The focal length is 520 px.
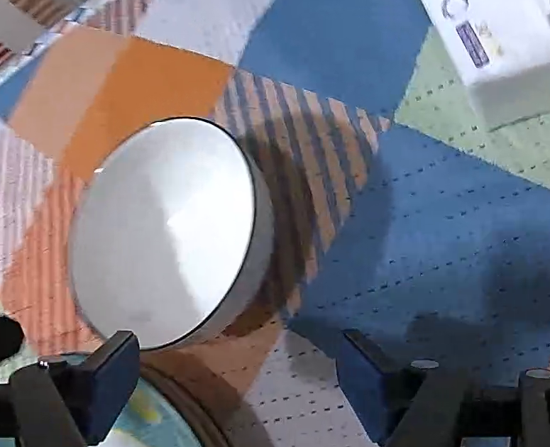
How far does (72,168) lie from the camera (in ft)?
1.260

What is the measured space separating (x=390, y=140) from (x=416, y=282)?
75mm

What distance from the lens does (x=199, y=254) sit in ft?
0.920

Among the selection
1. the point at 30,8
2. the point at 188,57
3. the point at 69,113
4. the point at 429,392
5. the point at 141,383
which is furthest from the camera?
the point at 30,8

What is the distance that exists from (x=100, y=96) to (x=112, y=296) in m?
0.198

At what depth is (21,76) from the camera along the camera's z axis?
473 mm

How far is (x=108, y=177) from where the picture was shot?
0.280 m

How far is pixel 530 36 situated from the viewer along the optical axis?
0.638 feet

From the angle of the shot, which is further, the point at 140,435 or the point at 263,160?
the point at 263,160

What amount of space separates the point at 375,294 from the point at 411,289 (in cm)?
1.8

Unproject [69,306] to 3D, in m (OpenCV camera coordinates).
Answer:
(-0.140, 0.057, 0.340)

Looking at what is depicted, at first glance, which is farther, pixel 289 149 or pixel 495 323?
pixel 289 149

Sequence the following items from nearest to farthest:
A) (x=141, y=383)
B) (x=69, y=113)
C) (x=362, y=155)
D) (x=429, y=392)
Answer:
(x=429, y=392)
(x=141, y=383)
(x=362, y=155)
(x=69, y=113)

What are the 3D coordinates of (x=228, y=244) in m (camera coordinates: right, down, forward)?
(-0.024, 0.011, 0.273)

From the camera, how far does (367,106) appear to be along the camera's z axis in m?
0.279

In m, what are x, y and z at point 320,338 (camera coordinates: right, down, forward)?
(0.022, 0.055, 0.253)

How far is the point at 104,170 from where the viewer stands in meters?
0.278

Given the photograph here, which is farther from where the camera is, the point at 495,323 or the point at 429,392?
the point at 495,323

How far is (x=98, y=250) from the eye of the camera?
277mm

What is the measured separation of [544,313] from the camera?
207mm

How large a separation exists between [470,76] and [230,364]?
183mm

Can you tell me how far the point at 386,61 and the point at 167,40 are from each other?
17.8cm

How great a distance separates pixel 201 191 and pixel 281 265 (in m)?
0.057
